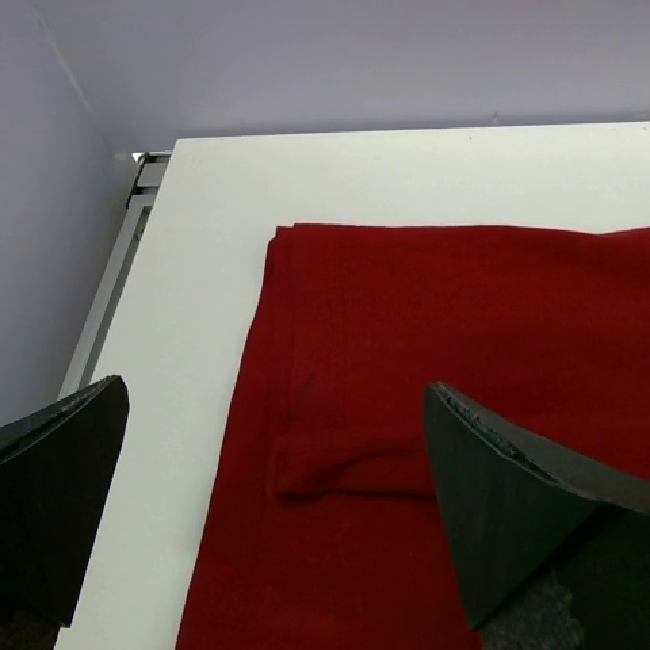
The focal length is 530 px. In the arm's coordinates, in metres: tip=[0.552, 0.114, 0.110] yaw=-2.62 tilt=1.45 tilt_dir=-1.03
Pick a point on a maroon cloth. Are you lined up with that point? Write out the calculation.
Maroon cloth: pixel (588, 337)
Going straight down, the gripper lands at: (313, 471)
Gap right in the image ≈ 0.121 m
Gap up in the image ≈ 0.056 m
Image right, in the arm's axes = (cos(yaw), sin(yaw)) = (cos(-2.62), sin(-2.62)) = (-0.867, -0.498)
Image up, in the arm's axes = (-sin(yaw), cos(yaw)) = (0.498, -0.867)
Move = gap right * image right + gap up * image up = 0.121 * (-0.867, -0.498) + 0.056 * (0.498, -0.867) = (-0.077, -0.109) m
Target = tip + move = (0.552, 0.114) + (-0.077, -0.109) = (0.475, 0.005) m
Distance to move = sqrt((-0.077)^2 + (-0.109)^2) = 0.133 m
Lined up (within 0.02 m)? 0.133 >= 0.02, so no
